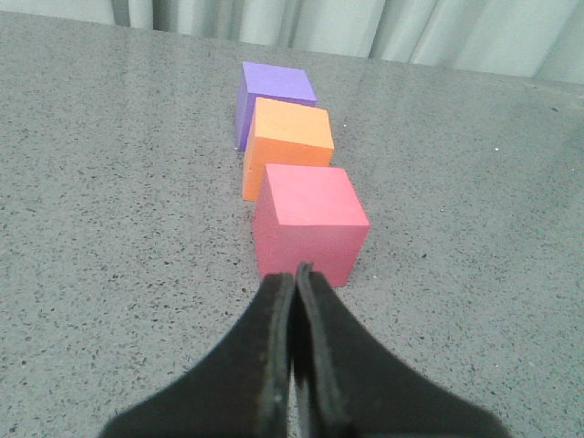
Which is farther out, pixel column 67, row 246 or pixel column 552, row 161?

pixel column 552, row 161

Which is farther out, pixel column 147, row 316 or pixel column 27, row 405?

pixel column 147, row 316

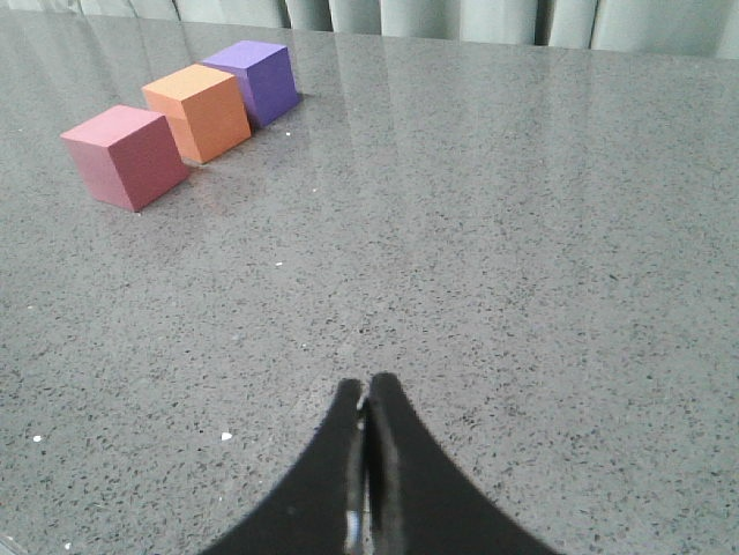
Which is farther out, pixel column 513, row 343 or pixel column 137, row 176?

pixel column 137, row 176

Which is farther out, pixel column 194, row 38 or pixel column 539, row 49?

pixel column 194, row 38

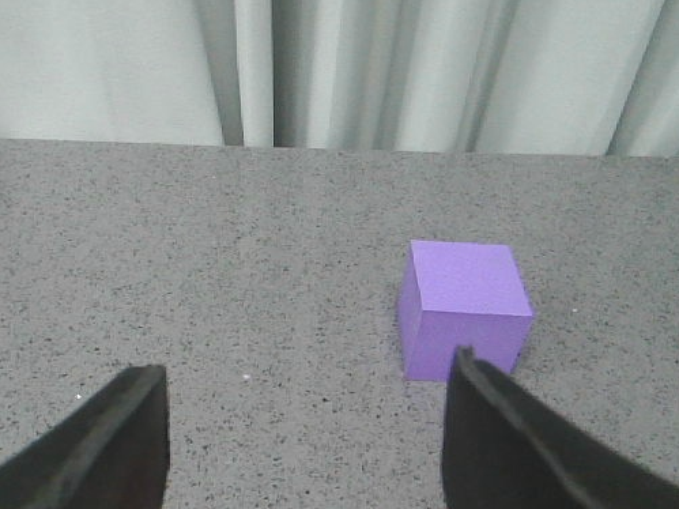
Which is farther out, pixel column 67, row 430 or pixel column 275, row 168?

pixel column 275, row 168

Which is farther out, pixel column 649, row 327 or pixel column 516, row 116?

pixel column 516, row 116

